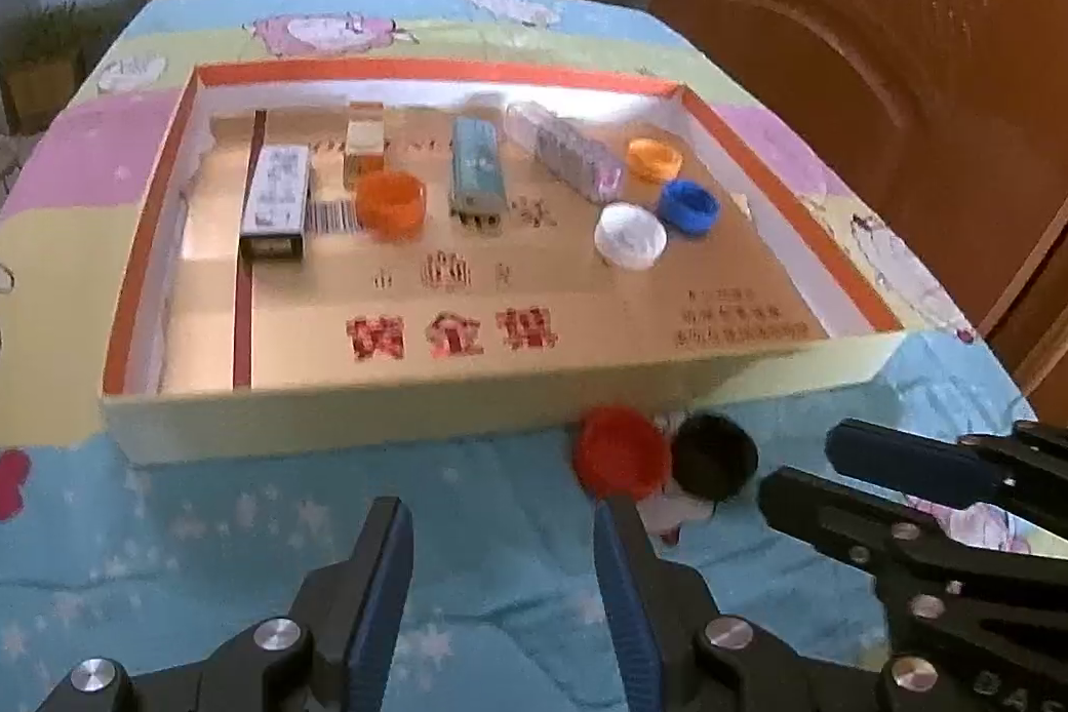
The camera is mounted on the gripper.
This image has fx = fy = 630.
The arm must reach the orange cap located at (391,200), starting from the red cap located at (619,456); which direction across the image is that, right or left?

Left

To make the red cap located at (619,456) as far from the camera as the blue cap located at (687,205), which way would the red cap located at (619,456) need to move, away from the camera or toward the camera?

Away from the camera

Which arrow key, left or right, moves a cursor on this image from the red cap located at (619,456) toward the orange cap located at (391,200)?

Left

